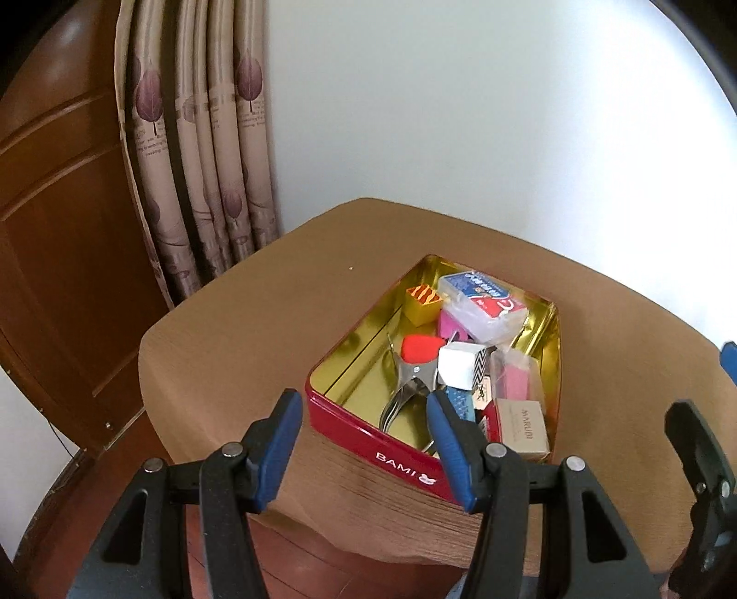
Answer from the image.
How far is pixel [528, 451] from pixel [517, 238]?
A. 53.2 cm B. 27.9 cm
A. 53.2 cm
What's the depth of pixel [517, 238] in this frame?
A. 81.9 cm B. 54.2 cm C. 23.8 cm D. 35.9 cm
B. 54.2 cm
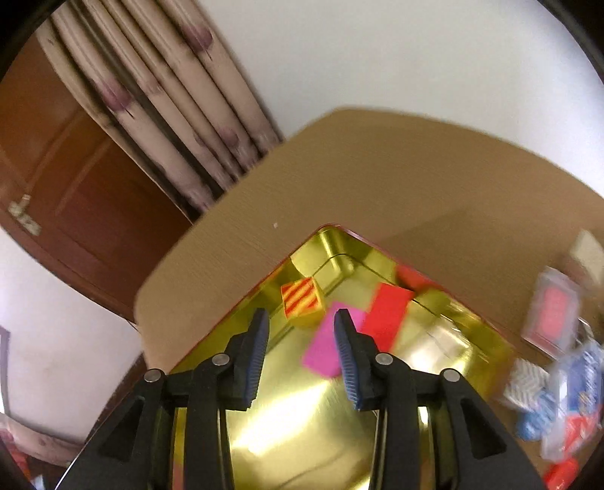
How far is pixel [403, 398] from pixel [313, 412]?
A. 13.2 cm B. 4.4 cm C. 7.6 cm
A. 13.2 cm
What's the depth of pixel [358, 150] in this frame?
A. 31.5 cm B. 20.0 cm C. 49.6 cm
A. 31.5 cm
